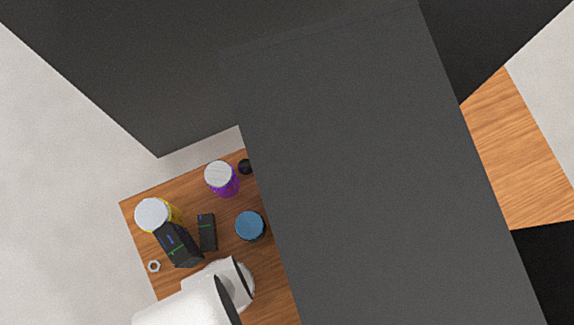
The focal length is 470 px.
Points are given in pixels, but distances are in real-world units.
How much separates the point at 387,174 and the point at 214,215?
2.447 ft

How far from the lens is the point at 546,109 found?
83.23 inches

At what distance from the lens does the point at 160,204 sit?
97.0 cm

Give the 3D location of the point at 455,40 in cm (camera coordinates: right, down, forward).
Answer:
(19.8, -14.4, 55.2)

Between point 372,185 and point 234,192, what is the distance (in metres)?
0.72

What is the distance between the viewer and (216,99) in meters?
1.72

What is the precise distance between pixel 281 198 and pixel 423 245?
12.7 cm

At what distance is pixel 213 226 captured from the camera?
1.06 metres

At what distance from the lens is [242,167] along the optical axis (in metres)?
1.10

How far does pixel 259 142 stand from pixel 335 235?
0.338ft

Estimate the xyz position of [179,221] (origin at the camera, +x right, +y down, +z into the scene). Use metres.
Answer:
(-0.238, 0.131, 1.061)

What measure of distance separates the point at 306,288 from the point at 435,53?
241mm

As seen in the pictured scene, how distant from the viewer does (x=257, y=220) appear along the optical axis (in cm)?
100.3

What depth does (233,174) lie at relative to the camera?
3.286ft

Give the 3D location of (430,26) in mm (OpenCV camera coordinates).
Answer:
(153, -145, 504)

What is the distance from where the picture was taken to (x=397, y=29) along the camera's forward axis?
437mm

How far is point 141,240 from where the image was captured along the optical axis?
1097 millimetres
